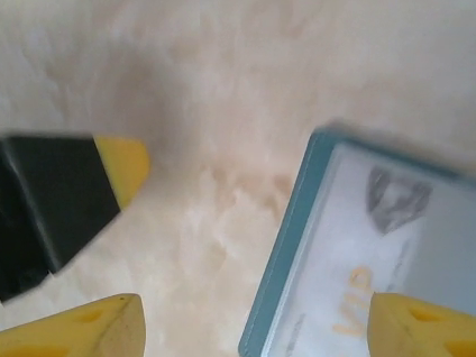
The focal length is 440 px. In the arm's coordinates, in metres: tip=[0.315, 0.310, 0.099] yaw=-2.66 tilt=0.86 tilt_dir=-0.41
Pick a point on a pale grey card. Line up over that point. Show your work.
Pale grey card: pixel (366, 266)
Going straight down, the gripper lands at: (391, 278)
Error right in the image ≈ -0.008 m
Error up in the image ≈ 0.003 m
Image right, in the arm's axes = (cos(yaw), sin(yaw)) = (cos(-2.66), sin(-2.66)) = (-0.886, -0.463)
Image up, in the arm's axes = (-sin(yaw), cos(yaw)) = (0.463, -0.886)
Move = error right × image right + error up × image up = -0.008 × (-0.886, -0.463) + 0.003 × (0.463, -0.886) = (0.008, 0.001) m
Goal = tip + move = (0.315, 0.310) + (0.008, 0.001) = (0.323, 0.311) m
Distance to move = √(0.008² + 0.001²) = 0.008 m
Lined up before moving (within 0.02 m)? 0.008 < 0.02, so yes
